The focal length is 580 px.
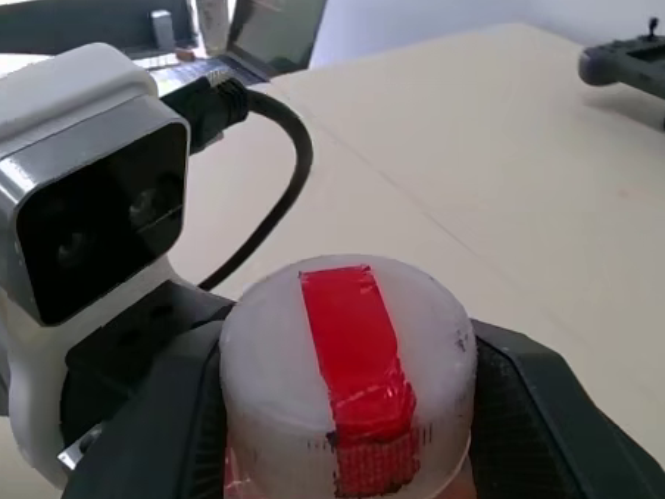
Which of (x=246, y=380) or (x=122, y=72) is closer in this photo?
(x=246, y=380)

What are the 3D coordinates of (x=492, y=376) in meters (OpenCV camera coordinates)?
(0.022, 0.018, 0.082)

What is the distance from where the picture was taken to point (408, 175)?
529 millimetres

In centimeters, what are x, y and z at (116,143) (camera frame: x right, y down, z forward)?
(-4.0, -2.0, 10.6)

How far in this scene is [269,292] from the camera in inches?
3.62

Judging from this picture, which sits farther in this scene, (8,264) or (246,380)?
(8,264)

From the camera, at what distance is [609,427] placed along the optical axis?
0.224ft

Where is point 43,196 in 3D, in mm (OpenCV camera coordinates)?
(-50, -9, 96)

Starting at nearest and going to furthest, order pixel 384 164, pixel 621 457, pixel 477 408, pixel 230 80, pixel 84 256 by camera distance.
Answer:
pixel 621 457, pixel 477 408, pixel 84 256, pixel 230 80, pixel 384 164

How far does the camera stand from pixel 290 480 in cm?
7.9

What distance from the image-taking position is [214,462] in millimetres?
73

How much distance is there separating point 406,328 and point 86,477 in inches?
1.86

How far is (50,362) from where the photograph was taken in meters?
0.132

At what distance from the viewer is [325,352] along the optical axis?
8.1 centimetres

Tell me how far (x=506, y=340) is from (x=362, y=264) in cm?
2.5

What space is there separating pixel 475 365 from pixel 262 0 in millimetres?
1101

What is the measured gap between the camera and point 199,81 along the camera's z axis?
0.140m

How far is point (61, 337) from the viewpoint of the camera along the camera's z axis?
0.431 ft

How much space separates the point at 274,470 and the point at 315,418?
12 mm

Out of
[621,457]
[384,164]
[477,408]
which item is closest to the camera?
[621,457]

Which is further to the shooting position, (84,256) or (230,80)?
(230,80)

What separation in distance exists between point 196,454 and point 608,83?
0.630m
